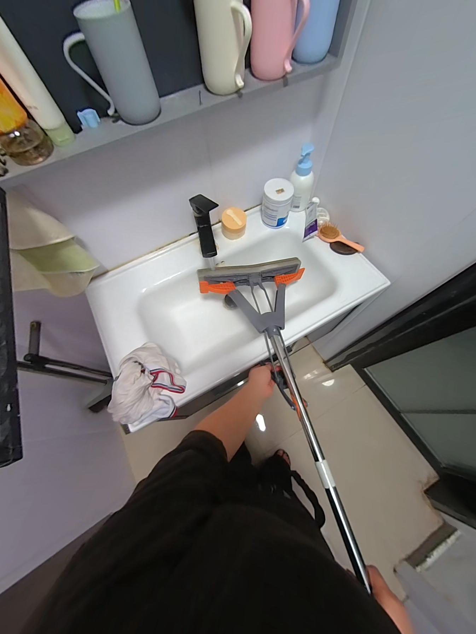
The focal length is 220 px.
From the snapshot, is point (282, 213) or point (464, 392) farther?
point (464, 392)

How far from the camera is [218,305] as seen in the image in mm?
801

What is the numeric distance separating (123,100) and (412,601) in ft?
6.259

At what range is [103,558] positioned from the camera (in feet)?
0.733

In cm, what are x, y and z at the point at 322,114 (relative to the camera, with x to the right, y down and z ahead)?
(23.4, -55.9, 60.2)

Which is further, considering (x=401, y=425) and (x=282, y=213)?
(x=401, y=425)

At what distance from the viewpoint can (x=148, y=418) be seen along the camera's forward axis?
0.517 metres

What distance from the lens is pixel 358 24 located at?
44.6cm

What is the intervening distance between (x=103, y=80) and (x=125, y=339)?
1.766ft

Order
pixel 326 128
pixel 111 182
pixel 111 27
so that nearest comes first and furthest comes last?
pixel 111 27 → pixel 111 182 → pixel 326 128

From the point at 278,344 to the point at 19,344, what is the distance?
751mm

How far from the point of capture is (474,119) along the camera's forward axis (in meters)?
0.388

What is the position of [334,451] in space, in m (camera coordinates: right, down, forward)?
(0.576, 0.804, 1.300)

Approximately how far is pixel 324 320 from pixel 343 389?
3.333 ft

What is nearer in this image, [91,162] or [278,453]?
[91,162]

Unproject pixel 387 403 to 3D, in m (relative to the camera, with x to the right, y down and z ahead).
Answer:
(0.853, 0.494, 1.242)

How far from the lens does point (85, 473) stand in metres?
1.110

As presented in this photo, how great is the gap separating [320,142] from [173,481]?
2.921ft

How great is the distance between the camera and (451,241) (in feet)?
1.610

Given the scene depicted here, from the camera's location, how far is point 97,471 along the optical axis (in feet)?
3.785

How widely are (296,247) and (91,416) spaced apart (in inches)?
50.78

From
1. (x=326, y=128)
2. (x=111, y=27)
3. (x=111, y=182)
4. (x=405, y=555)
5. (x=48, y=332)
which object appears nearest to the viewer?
(x=111, y=27)

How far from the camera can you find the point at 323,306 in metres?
0.642
